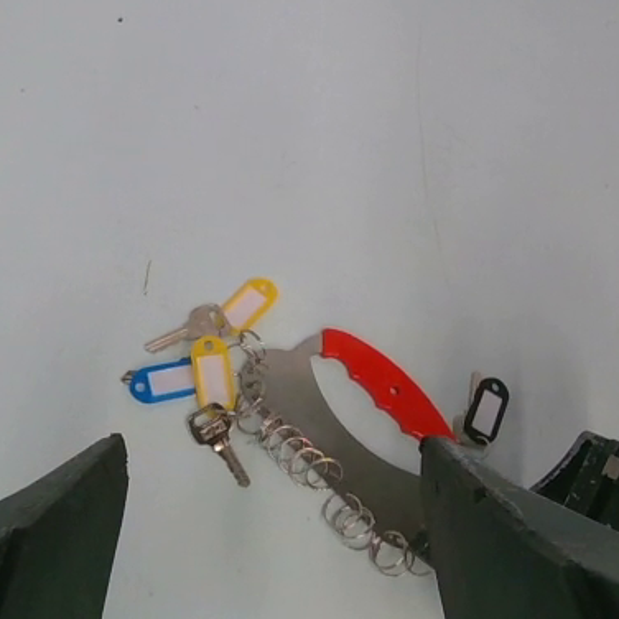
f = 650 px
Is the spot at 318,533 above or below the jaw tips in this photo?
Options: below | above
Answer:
below
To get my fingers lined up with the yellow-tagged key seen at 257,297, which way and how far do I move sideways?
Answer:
0.011 m to the left
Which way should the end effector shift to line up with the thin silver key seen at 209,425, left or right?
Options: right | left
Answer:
left
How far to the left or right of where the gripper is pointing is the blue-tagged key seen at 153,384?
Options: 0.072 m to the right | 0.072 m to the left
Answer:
0.072 m to the left
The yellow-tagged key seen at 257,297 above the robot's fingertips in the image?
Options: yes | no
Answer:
yes
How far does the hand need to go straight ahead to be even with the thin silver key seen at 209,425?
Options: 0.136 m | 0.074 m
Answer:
0.136 m
